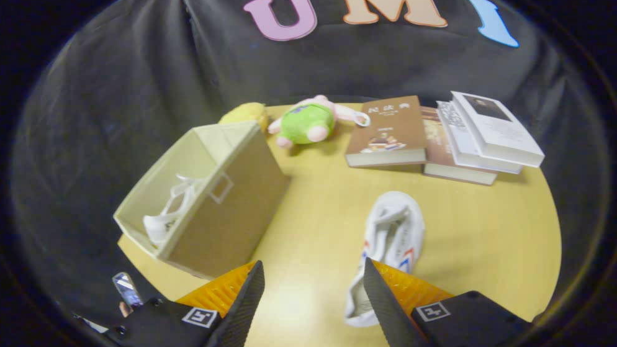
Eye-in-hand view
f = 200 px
**Give the depth of the surface at (293, 35) relative to the camera. Give it in mm. Number only.**
668

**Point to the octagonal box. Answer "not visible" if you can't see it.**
not visible

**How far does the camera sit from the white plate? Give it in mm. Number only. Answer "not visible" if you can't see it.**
not visible

**Can you tell me whether the surface at (366, 41) or the beige fabric storage box is closer to the camera? Answer "not visible" if you can't see it.**
beige fabric storage box

**Along the viewing direction, how far away is the green-and-pink plush toy? Give it in mm. Number only. Answer "not visible" if you can't see it.**
458

**Give me the difference in range between the yellow plush at (244, 114) and the surface at (481, 171), the first being farther. Give it in mm. Number only. Answer "not visible" if you can't see it.**
288

**Between the surface at (143, 156) and the surface at (179, 124), what's the distance? Give it in mm. Number only.**
266

